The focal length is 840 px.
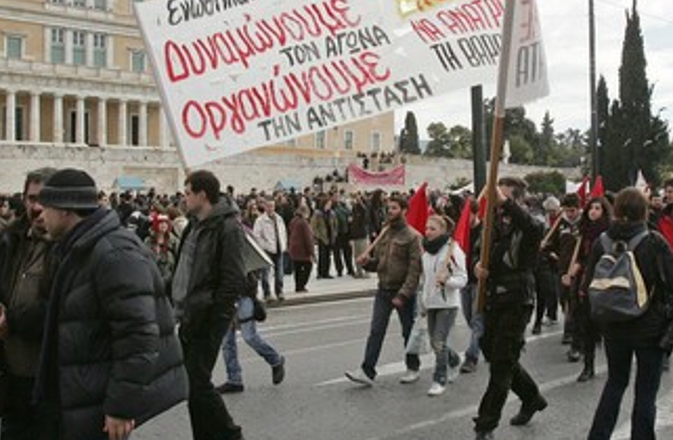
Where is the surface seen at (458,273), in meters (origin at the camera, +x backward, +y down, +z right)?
(-7.29, 0.47, 1.07)

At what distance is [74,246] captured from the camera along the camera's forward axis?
10.8 ft

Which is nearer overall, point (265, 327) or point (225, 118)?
point (225, 118)

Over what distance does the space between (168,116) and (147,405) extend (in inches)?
143

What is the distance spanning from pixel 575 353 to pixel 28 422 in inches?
246

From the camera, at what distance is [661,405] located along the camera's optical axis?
21.8 ft

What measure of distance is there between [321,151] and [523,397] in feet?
234

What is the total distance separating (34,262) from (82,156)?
46.2 metres

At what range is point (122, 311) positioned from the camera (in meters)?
3.16

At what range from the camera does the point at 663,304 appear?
4958 mm

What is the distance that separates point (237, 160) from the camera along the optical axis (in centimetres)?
5354

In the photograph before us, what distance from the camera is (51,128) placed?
6543 centimetres

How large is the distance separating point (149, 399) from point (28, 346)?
2.65 ft

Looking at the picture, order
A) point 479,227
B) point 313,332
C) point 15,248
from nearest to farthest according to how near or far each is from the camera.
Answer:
point 15,248 → point 479,227 → point 313,332

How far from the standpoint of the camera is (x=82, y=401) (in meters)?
3.20

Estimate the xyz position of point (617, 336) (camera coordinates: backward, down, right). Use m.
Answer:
(-4.95, 0.70, 1.70)

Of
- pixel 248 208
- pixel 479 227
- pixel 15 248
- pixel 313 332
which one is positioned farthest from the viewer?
pixel 248 208

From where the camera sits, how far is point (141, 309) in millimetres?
3187

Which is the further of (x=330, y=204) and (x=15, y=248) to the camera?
(x=330, y=204)

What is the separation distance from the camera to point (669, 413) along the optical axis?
20.9 feet

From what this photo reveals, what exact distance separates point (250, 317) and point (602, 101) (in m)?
64.0

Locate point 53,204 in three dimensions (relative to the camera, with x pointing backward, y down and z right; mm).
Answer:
(-3297, -61, -1077)

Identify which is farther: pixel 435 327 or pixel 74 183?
pixel 435 327
